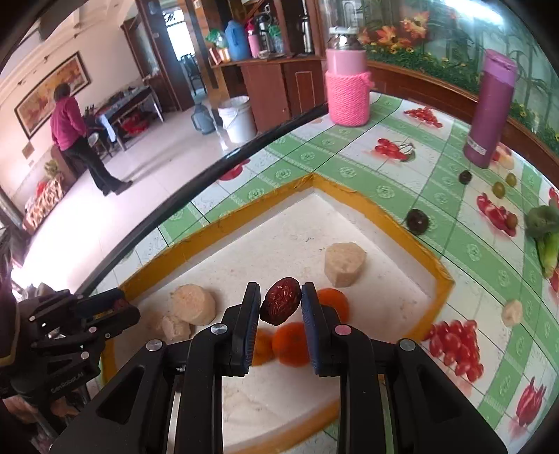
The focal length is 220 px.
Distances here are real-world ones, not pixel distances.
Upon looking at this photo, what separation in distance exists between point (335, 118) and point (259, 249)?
28.8 cm

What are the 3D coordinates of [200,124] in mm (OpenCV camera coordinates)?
(-842, -1179, 2009)

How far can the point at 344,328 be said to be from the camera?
74mm

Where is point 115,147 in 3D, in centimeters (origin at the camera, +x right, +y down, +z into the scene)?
(-283.4, -149.4, 272.6)

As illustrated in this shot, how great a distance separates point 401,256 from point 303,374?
131 millimetres

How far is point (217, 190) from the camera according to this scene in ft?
0.954

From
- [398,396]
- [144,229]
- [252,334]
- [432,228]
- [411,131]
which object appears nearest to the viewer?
[398,396]

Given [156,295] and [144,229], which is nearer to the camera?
[156,295]

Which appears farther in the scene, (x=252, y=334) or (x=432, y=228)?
(x=432, y=228)

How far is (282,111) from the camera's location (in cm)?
132.8

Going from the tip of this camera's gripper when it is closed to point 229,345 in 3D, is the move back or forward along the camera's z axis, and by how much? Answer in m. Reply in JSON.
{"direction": "back", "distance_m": 0.058}

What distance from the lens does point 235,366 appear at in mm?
61

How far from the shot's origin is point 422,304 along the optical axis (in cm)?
15.4

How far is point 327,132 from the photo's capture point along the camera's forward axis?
0.337 meters

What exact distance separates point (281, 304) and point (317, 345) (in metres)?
0.046

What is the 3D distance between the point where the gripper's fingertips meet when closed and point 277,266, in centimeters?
7.7

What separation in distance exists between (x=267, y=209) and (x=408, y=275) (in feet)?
0.523

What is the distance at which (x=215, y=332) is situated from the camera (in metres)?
0.074

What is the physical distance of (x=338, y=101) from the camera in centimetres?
30.9

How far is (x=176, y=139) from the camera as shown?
7.365 feet

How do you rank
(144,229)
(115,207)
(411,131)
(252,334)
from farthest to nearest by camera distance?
1. (115,207)
2. (411,131)
3. (144,229)
4. (252,334)

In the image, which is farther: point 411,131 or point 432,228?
point 411,131

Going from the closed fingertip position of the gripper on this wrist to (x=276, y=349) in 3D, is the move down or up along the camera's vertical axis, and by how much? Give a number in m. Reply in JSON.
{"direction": "down", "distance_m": 0.048}

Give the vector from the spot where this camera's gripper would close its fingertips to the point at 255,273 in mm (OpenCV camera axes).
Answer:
(-23, 3, 77)

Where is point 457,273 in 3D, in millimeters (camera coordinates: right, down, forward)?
(186, 42, 161)

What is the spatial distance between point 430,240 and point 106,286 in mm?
414

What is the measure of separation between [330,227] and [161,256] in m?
0.175
